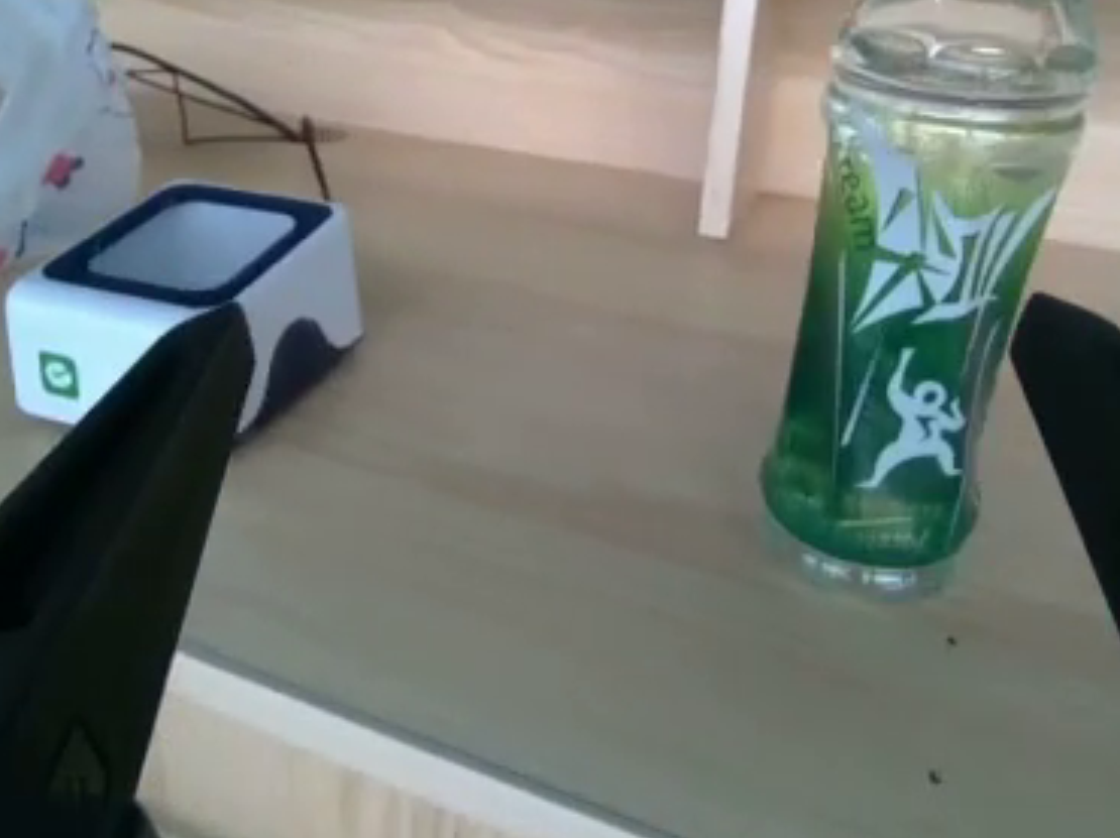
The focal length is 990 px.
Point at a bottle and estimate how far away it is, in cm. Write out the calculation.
Location: (930, 252)
Edge pixels: (825, 181), (1052, 217)
Apparent span = √((1052 - 825)² + (217 - 181)²) = 230 px
Real span ≈ 5.7 cm
Distance from the camera = focal length · real span / apparent span = 990 · 5.7 / 230 = 24.5 cm
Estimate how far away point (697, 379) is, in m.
0.427
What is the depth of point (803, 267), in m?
0.533
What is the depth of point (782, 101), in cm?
60.2
